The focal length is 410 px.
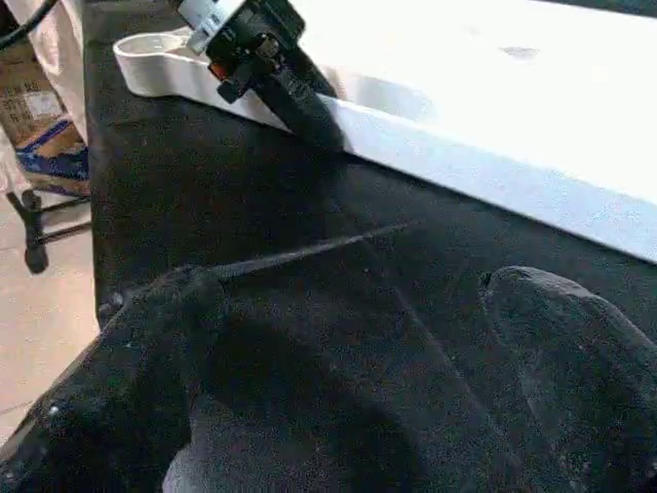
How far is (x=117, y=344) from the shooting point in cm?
6.6

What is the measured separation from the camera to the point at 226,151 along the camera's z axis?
0.959 ft

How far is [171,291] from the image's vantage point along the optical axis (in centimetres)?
8.0

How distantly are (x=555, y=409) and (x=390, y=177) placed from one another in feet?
0.70

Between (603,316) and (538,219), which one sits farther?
(538,219)

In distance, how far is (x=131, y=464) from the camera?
6.2 cm

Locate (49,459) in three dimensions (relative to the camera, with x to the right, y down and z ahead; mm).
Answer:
(-34, 26, 49)

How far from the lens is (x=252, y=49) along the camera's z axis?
24.6cm

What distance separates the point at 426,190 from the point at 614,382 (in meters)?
0.21

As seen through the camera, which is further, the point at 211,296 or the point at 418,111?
the point at 418,111

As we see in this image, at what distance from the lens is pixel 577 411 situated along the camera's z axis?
0.07m

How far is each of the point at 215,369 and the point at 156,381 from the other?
0.11m

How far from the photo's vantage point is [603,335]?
0.221ft

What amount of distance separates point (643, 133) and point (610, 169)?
64mm

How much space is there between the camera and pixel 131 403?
0.202 feet

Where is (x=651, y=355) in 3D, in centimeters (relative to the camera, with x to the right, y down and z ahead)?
(5.1, 1.7, 6.3)

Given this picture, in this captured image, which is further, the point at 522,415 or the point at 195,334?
the point at 522,415

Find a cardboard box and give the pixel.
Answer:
(31, 104)
